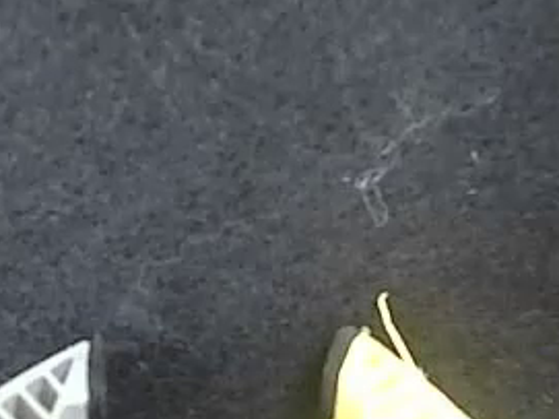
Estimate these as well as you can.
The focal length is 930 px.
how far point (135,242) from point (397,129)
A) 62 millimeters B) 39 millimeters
B)
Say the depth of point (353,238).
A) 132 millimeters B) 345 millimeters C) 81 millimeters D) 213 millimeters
A)
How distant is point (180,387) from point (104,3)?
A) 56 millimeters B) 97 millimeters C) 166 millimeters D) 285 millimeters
A)
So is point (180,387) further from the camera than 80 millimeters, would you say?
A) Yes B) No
A)
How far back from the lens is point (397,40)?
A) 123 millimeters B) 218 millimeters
A)
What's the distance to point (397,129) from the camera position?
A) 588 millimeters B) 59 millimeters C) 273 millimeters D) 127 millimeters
D)
